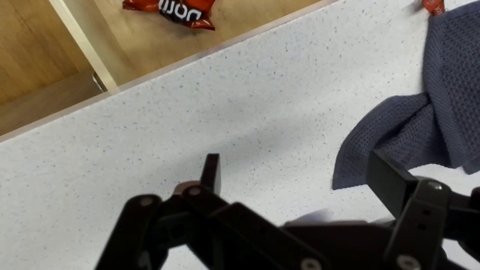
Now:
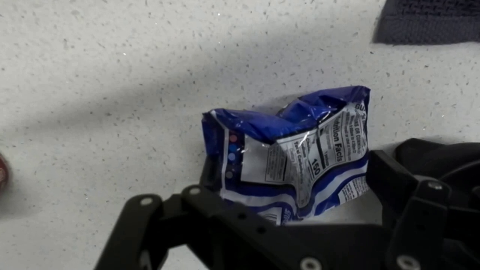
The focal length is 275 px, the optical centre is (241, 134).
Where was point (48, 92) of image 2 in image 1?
hidden
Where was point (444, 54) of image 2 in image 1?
[356, 190]
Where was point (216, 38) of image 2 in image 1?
hidden
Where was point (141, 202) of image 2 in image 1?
on the gripper
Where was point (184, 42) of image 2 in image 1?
hidden
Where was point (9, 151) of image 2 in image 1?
out of view
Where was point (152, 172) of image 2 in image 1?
out of view
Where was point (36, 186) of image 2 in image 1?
out of view
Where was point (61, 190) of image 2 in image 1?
out of view
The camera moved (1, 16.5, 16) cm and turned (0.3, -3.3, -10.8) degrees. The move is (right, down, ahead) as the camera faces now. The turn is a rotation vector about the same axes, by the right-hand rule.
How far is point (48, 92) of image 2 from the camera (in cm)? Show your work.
Match in image 1: hidden, so can't triangulate
Depth ≈ 20.6 cm
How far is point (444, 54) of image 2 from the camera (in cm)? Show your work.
Match in image 1: (356, 190)
Lens distortion: small
Corrected for the turn = (356, 190) rotated by (-0.3, 3.3, 10.8) degrees = (362, 216)
Parallax in y = 216 - 54 = 162 px
Pixels from centre = 216 - 134 = 82 px
Depth = (focal length × move down - pixels from centre × move ahead) / parallax = (275 × 16.5 - 82 × 16) / 162 = (4537.5 - 1312) / 162 = 3225.5 / 162 = 19.9 cm
